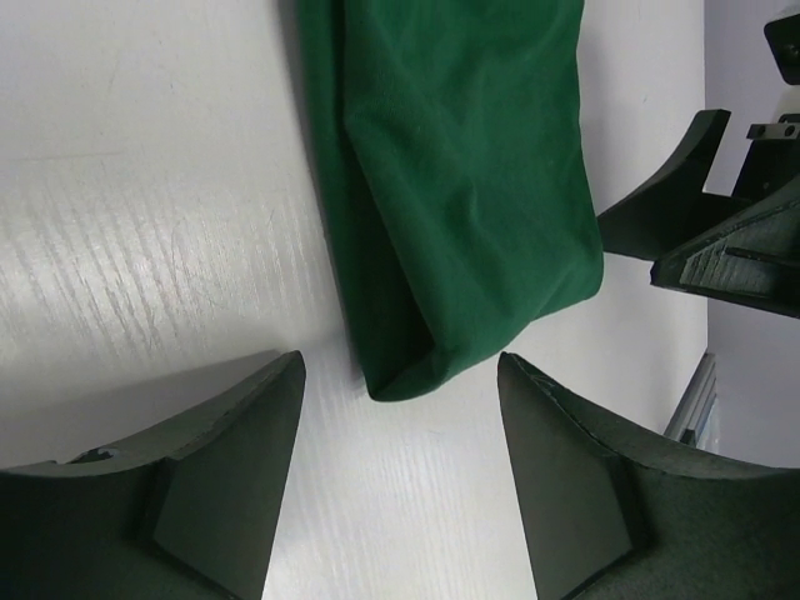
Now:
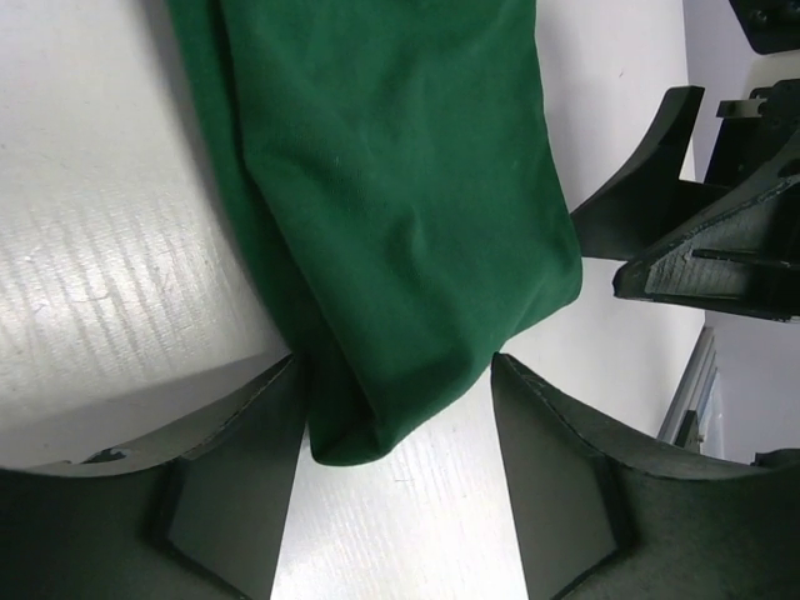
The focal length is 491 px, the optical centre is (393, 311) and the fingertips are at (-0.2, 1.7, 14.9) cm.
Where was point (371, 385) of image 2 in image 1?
[431, 320]
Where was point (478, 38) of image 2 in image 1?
[530, 47]
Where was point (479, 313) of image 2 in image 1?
[521, 278]
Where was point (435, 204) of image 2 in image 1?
[484, 184]
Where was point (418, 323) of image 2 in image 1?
[470, 277]
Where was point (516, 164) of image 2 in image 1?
[552, 163]
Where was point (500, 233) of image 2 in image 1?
[536, 219]
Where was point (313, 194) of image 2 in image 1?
[396, 155]
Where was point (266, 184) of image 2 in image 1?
[360, 142]
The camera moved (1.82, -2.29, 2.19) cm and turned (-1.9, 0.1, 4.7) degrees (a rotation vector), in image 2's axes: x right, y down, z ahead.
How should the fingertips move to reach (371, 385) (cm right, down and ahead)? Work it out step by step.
Match in image 1: (431, 320)
Lens distortion: small
With the camera's turn undone = (431, 320) rotated by (1.9, -0.1, -4.7) degrees = (430, 301)
Parallax in y = 301 - 385 = -84 px
Pixels from centre = 301 - 311 = -10 px
Depth = (focal length * move down - pixels from centre * move ahead) / parallax = (491 * (-2.29) - (-10) * 2.19) / (-84) = (-1124.39 - (-21.9)) / (-84) = -1102.49 / (-84) = 13.1 cm
Right of the camera = (x - centre x) * depth / focal length = (371 - 393) * 13.1 / 491 = -0.6 cm
Down from the camera = (y - centre y) * depth / focal length = (385 - 311) * 13.1 / 491 = 2.0 cm
Offset = (right, down, depth) - fingertips = (-0.6, 2.0, 13.1) - (-0.2, 1.7, 14.9) = (-0.4, 0.3, -1.8) cm
Between the fingers? maybe
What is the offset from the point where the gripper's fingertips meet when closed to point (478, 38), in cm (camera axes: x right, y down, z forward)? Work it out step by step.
Match in image 1: (530, 47)
Lens distortion: small
With the camera's turn undone = (530, 47) rotated by (1.9, -0.1, -4.7) degrees = (509, 15)
Parallax in x = 509 - 478 = 31 px
Pixels from centre = 509 - 393 = 116 px
Depth = (focal length * move right - pixels from centre * move ahead) / parallax = (491 * 1.82 - 116 * 2.19) / 31 = (893.62 - 254.04) / 31 = 639.58 / 31 = 20.6 cm
Right of the camera ≈ 3.6 cm
Down from the camera ≈ -11.6 cm
Offset = (right, down, depth) - fingertips = (3.6, -11.6, 20.6) - (-0.2, 1.7, 14.9) = (3.8, -13.3, 5.7) cm
Between the fingers? no
